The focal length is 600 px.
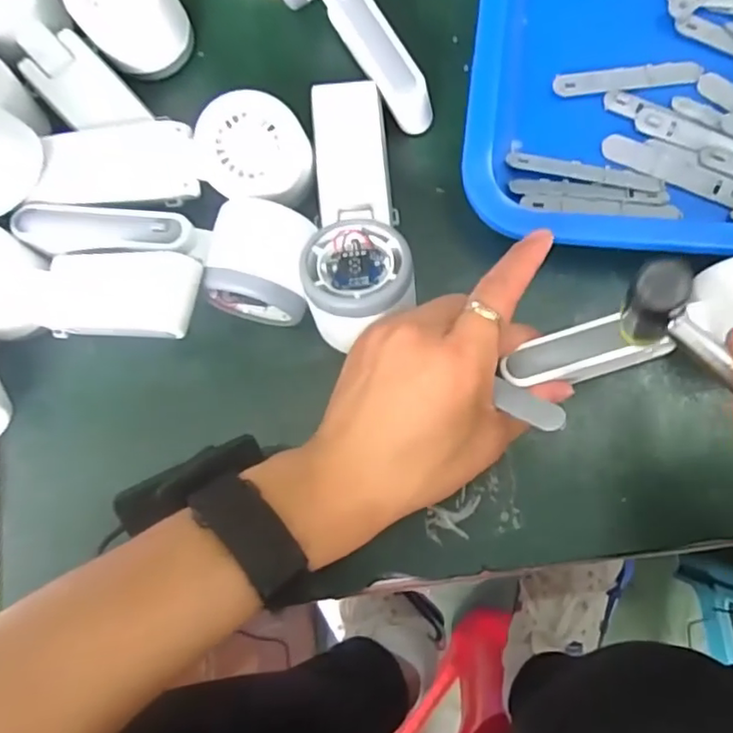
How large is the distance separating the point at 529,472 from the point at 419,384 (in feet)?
0.37

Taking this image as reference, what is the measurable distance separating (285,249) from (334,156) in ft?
0.26

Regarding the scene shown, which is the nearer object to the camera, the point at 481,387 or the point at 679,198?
the point at 481,387

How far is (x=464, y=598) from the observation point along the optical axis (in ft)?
3.35

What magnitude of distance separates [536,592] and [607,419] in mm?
302

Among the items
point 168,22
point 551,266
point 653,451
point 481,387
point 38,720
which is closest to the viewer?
point 38,720

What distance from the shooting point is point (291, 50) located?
16.58 inches

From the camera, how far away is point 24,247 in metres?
0.36

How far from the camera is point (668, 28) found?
1.210 ft

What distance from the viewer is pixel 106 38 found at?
1.300 ft

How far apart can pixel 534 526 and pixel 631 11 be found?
0.34 metres

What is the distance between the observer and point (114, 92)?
394mm

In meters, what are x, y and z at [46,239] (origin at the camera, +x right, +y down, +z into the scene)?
(-0.175, -0.070, 0.369)

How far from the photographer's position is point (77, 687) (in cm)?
21.1

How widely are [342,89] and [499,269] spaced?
0.557ft

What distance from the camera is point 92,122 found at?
14.97 inches

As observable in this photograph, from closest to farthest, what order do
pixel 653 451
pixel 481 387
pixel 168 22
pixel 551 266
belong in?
pixel 481 387
pixel 653 451
pixel 551 266
pixel 168 22

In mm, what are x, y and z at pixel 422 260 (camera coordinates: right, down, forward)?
(37, -65, 369)

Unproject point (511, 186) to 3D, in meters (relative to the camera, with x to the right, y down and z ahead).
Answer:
(0.091, -0.110, 0.360)

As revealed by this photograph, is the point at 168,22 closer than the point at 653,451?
No

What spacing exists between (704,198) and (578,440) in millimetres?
166

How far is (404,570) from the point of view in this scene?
0.33 metres

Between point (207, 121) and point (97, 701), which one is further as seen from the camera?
point (207, 121)
